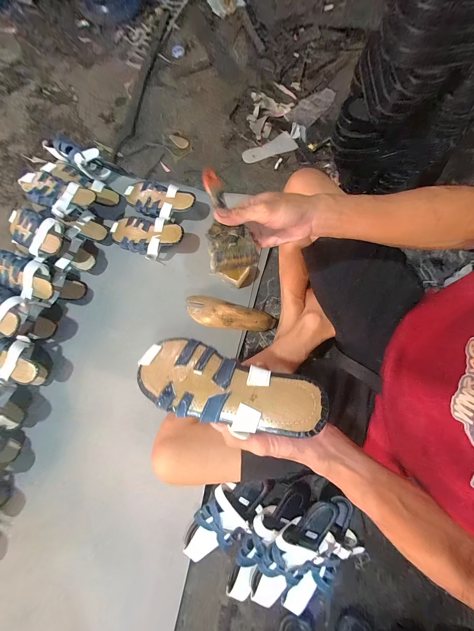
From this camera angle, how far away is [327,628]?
0.472m

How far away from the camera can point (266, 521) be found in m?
0.483

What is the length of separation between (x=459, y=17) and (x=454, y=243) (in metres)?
0.308

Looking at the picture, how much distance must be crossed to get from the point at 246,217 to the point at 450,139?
557mm

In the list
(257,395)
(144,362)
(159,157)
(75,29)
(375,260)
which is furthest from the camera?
(75,29)

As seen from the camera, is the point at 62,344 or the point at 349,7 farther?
the point at 349,7

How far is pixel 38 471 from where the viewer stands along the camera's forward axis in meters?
0.564

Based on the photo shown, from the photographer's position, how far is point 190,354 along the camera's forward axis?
297 mm

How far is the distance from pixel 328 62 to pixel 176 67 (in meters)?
0.552

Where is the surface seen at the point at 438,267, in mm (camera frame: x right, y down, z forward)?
(564, -133, 624)

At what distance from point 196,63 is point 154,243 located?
767mm

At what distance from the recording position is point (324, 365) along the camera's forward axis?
441 mm

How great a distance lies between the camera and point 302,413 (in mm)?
223

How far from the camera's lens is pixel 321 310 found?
47.5cm

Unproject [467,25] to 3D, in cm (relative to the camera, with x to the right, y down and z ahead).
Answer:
(32.6, -41.0, 31.6)

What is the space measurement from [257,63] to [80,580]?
166.2cm

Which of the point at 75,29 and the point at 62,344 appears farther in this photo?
the point at 75,29

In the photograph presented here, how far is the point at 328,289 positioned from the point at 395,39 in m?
0.403

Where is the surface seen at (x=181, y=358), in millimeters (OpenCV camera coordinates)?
(-74, 57, 297)

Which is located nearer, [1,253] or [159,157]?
[1,253]

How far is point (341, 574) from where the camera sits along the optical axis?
52.3 cm

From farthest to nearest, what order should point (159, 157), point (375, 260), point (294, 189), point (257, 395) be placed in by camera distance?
point (159, 157)
point (294, 189)
point (375, 260)
point (257, 395)

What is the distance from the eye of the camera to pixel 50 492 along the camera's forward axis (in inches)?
21.53
